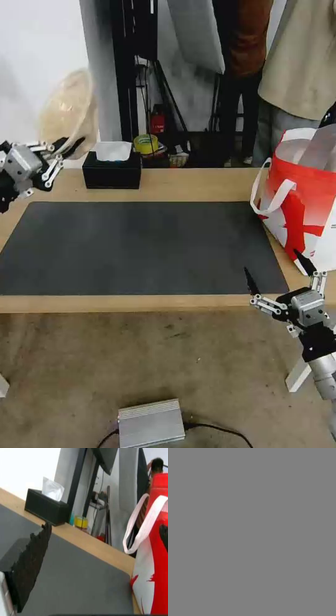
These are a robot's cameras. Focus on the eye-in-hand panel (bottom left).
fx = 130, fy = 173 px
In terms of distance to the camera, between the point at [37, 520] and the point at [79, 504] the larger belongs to the point at [79, 504].
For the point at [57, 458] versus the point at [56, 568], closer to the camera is the point at [56, 568].
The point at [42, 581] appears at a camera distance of 36.0 cm.
